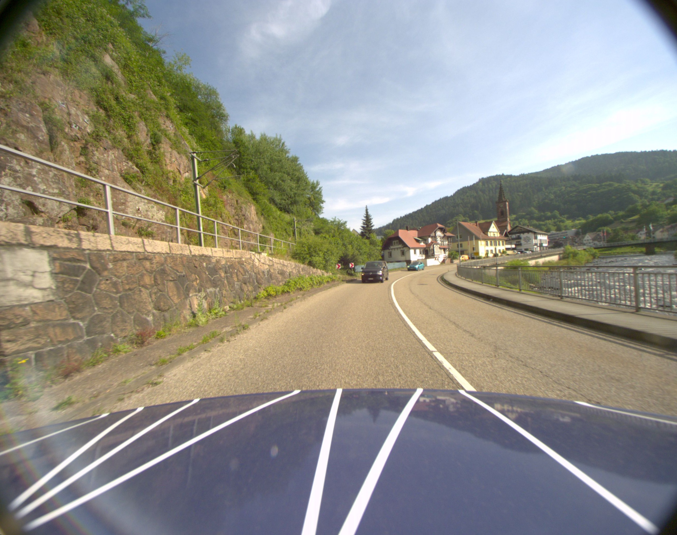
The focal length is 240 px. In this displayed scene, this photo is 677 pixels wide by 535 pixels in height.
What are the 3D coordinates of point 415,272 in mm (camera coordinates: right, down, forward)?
(11431, 354, 35896)

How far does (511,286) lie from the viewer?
38.6ft

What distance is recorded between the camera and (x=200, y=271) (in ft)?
23.7

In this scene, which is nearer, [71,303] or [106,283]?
[71,303]

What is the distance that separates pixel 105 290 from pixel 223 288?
3.85 metres

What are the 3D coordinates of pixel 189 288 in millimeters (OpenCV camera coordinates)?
(-4104, 485, 6505)

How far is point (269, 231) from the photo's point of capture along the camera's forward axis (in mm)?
33320

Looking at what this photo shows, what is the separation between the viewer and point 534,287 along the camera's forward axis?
395 inches

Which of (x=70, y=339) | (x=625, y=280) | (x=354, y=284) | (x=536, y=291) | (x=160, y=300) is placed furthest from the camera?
(x=354, y=284)

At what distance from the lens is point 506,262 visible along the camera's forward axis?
4773 cm

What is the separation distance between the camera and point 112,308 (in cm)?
429

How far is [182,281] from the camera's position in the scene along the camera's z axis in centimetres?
628

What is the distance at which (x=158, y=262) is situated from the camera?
568cm

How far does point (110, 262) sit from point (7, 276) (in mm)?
1478

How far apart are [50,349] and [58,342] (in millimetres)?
128

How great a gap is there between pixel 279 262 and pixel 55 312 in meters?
10.1

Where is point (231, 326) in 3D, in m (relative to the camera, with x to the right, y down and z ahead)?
(-3.00, 1.56, 6.60)

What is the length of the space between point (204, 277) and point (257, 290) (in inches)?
127

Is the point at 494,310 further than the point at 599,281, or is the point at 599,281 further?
the point at 494,310

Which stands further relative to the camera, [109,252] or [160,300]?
[160,300]

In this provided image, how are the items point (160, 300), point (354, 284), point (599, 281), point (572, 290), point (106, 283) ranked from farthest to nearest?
1. point (354, 284)
2. point (572, 290)
3. point (599, 281)
4. point (160, 300)
5. point (106, 283)

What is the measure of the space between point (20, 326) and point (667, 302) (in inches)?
474

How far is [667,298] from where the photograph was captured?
546 centimetres
